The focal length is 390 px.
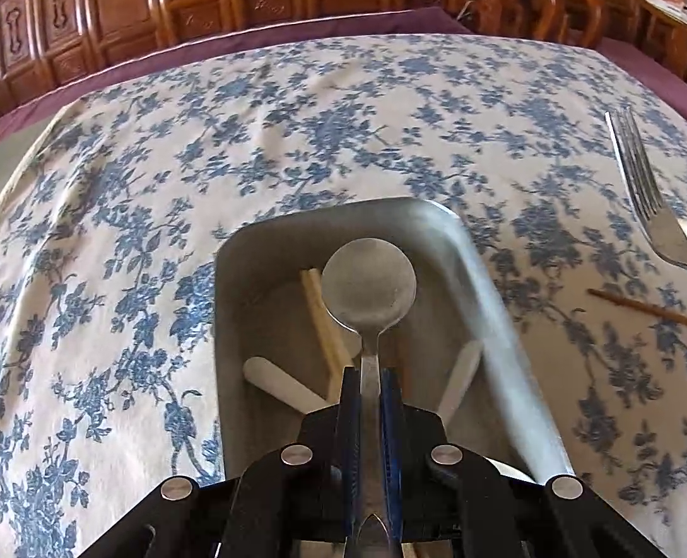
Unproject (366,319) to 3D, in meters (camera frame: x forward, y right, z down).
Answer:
(0.156, 0.009, 0.016)

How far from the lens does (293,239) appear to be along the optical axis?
20.1 cm

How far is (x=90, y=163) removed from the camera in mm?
345

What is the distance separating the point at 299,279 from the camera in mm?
217

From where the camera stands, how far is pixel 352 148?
31.7 cm

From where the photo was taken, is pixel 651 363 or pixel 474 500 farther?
pixel 651 363

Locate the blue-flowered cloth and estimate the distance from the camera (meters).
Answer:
[309,131], 0.341 meters

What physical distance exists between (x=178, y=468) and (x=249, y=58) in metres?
0.521

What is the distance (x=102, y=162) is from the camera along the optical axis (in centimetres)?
34.6

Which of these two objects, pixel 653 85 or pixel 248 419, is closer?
pixel 248 419

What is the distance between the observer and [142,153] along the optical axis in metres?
0.345

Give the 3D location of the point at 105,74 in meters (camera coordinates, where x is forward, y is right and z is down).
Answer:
(0.891, -0.733, -0.615)

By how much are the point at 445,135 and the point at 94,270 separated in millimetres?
317

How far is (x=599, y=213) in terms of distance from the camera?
26.3 centimetres

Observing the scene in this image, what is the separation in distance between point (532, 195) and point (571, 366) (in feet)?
0.483

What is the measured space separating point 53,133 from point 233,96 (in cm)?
29.5

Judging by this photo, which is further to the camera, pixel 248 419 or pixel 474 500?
pixel 248 419

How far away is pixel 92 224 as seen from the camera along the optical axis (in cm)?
28.5
